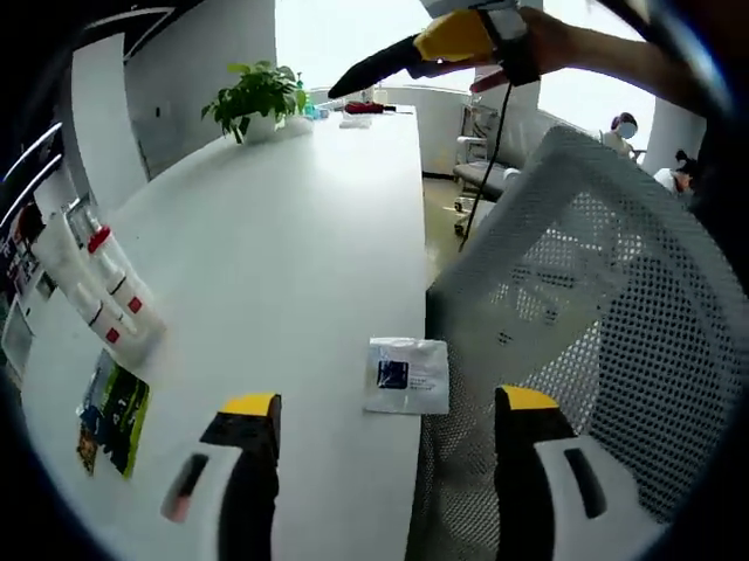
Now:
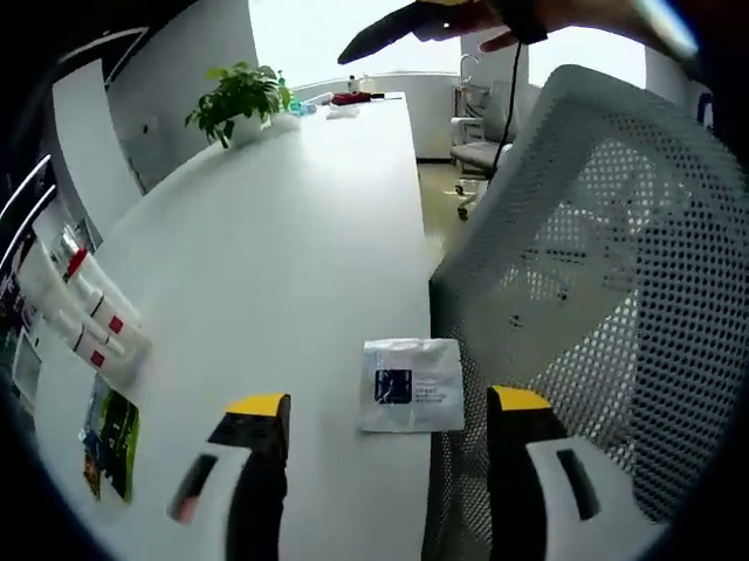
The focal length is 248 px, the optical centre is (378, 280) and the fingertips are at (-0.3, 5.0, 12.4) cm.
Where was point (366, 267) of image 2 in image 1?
[373, 273]
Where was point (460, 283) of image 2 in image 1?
[453, 295]
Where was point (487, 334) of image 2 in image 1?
[475, 340]
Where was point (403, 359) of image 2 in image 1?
[401, 354]
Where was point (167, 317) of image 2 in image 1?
[179, 303]
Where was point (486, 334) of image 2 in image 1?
[474, 340]
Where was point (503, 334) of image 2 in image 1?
[491, 342]
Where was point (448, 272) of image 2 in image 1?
[444, 286]
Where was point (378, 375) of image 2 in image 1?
[380, 364]
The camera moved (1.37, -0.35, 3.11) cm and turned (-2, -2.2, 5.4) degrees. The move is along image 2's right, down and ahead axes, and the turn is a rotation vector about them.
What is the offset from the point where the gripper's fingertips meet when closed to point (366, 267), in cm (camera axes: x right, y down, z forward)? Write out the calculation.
Same point in image 1: (373, 273)
Lens distortion: small
Corrected for the turn = (373, 273) rotated by (2, 2.2, -5.4) degrees = (381, 264)
Shift in x = 381 - 366 = 15 px
Pixels from centre = 381 - 378 = 3 px
Depth = (focal length * move right - pixels from centre * move ahead) / shift = (248 * 1.37 - 3 * 3.11) / 15 = (339.76 - 9.33) / 15 = 330.43 / 15 = 22.0 cm
Right of the camera = (x - centre x) * depth / focal length = (366 - 378) * 22.0 / 248 = -1.1 cm
Down from the camera = (y - centre y) * depth / focal length = (267 - 280) * 22.0 / 248 = -1.2 cm
Offset = (right, down, depth) - fingertips = (-1.1, -1.2, 22.0) - (-0.3, 5.0, 12.4) = (-0.8, -6.2, 9.6) cm
Would closing now pinch that exact spot? no
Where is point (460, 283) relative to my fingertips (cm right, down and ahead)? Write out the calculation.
Same point in image 1: (453, 295)
Lens distortion: small
Corrected for the turn = (453, 295) rotated by (2, 2.2, -5.4) degrees = (464, 279)
Shift in x = 464 - 460 = 4 px, too small to triangulate
Estimated depth: about 17.2 cm
Right of the camera: about 5.9 cm
Down from the camera: about 0.2 cm
Offset = (right, down, depth) - fingertips = (5.9, 0.2, 17.2) - (-0.3, 5.0, 12.4) = (6.2, -4.8, 4.8) cm
Would closing now pinch that exact spot? no
